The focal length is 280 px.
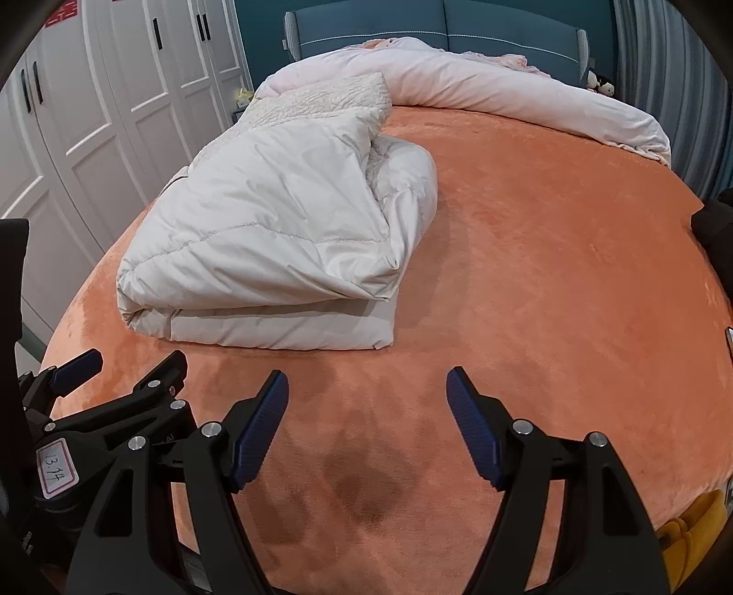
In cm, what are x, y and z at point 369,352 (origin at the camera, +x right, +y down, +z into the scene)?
(0.2, 3.8, 20.3)

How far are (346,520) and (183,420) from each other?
0.11 metres

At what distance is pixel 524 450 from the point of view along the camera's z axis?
63 millimetres

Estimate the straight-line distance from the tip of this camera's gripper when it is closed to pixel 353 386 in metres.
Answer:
0.06

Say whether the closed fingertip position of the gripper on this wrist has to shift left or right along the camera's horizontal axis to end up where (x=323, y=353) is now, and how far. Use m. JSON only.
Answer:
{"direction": "left", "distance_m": 0.032}

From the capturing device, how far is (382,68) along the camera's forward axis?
68.1 centimetres

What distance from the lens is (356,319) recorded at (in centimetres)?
18.8

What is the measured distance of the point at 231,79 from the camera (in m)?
1.34

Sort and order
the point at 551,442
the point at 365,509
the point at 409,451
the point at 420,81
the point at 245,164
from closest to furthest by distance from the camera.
the point at 551,442 → the point at 365,509 → the point at 409,451 → the point at 245,164 → the point at 420,81

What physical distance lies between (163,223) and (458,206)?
31.5 centimetres

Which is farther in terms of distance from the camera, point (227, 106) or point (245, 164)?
point (227, 106)

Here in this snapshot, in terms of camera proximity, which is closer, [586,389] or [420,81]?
[586,389]

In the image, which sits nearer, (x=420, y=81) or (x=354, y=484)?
(x=354, y=484)

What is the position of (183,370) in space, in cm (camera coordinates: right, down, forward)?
(-10.1, 4.0, 13.0)

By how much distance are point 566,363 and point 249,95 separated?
2.25 m

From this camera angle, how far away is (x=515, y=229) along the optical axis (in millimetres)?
287

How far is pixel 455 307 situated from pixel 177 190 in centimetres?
25.1

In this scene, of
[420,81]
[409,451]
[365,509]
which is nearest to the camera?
[365,509]

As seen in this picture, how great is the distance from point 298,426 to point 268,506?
60 mm

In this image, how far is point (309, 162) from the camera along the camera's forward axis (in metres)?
0.19

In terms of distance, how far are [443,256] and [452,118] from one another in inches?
23.49

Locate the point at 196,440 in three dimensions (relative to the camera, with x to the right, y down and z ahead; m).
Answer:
(-0.050, 0.042, 0.065)

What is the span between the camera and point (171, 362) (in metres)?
0.12

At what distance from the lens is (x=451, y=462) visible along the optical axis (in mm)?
145

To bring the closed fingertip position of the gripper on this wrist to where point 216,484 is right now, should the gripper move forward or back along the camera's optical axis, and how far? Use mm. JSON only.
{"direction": "back", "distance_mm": 79}

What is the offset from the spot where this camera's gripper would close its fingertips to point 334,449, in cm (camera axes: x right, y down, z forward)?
(-2.1, 5.7, 2.9)

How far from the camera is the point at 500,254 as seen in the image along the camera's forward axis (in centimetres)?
26.1
